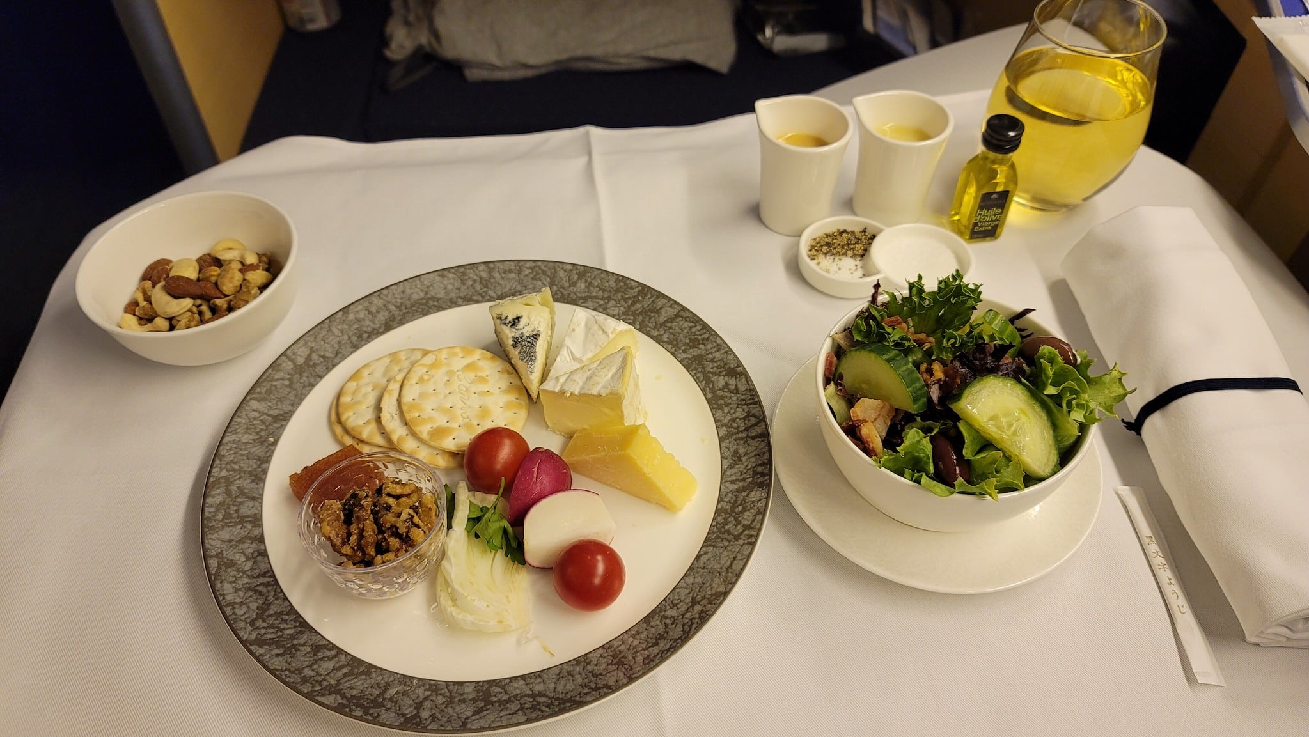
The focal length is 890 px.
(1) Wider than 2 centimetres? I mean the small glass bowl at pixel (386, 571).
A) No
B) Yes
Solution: B) Yes
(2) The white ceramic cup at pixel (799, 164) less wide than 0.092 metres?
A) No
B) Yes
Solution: B) Yes
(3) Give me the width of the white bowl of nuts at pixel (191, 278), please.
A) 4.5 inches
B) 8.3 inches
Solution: A) 4.5 inches
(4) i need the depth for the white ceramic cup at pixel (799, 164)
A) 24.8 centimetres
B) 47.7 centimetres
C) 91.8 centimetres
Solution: B) 47.7 centimetres
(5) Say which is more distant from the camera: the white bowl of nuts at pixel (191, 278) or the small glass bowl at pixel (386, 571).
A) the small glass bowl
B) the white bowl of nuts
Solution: B) the white bowl of nuts
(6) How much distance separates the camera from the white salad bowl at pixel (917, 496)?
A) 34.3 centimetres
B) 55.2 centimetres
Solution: A) 34.3 centimetres
